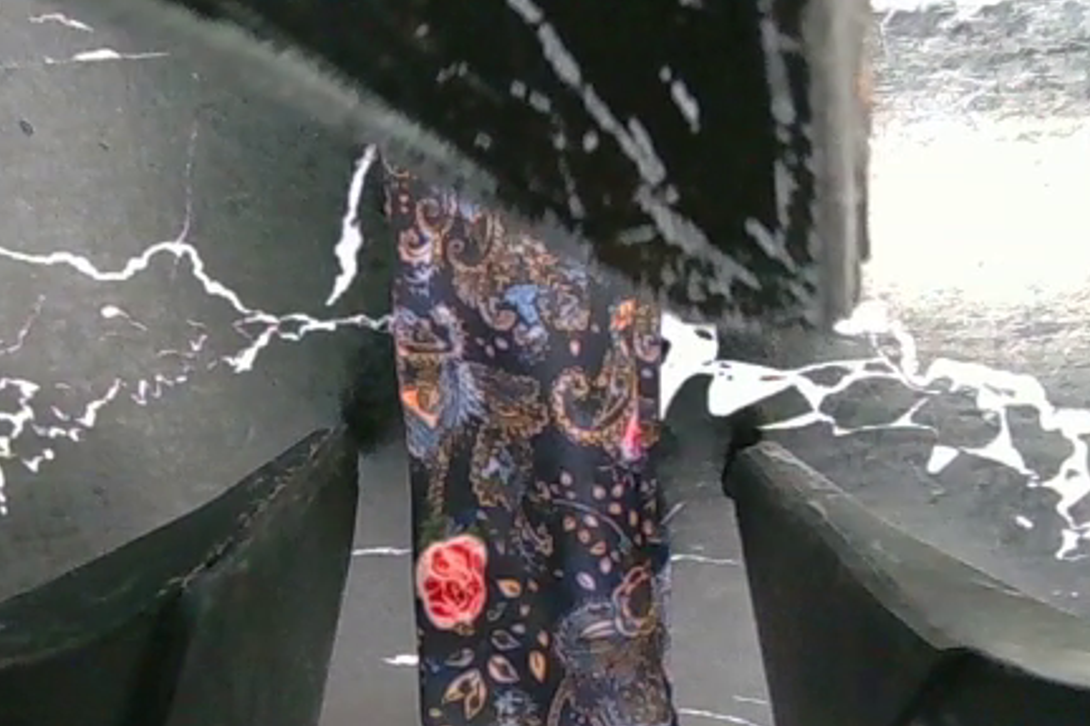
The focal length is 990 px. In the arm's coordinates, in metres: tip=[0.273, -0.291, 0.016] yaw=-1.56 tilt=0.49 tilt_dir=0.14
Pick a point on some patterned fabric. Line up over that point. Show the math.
Patterned fabric: at (528, 364)
Going straight down, the gripper lands at: (551, 461)
Gap right in the picture: about -0.002 m
Gap up in the picture: about 0.022 m
Picture right, in the arm's axes = (cos(yaw), sin(yaw)) = (cos(-1.56), sin(-1.56)) = (0.011, -1.000)
Picture up, in the arm's axes = (-sin(yaw), cos(yaw)) = (1.000, 0.011)
Move = gap right * picture right + gap up * picture up = -0.002 * (0.011, -1.000) + 0.022 * (1.000, 0.011) = (0.022, 0.002) m
Target = tip + move = (0.273, -0.291) + (0.022, 0.002) = (0.295, -0.289) m
Length of the move = sqrt(0.022^2 + 0.002^2) = 0.022 m
Lined up already (within 0.02 m)? 0.022 >= 0.02, so no
